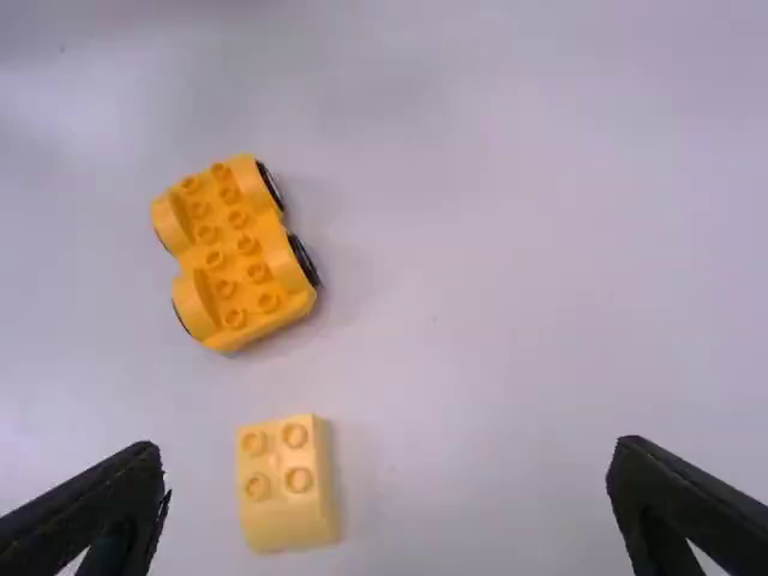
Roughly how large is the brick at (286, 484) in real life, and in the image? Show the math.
True span ≈ 4.7 cm
Opposite edges: (279, 419), (294, 550)
Span in the image = √((294 − 279)² + (550 − 419)²) = 132 px
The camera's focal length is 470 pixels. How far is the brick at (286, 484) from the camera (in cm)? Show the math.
Distance = focal length × true span ÷ span in the image = 470 × 4.7 ÷ 132 = 16.7 cm
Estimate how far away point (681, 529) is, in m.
0.073
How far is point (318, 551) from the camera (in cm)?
17.6
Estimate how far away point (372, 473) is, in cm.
18.4
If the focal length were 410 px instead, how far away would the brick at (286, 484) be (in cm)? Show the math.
Distance = focal length × true span ÷ span in the image = 410 × 4.7 ÷ 132 = 14.6 cm
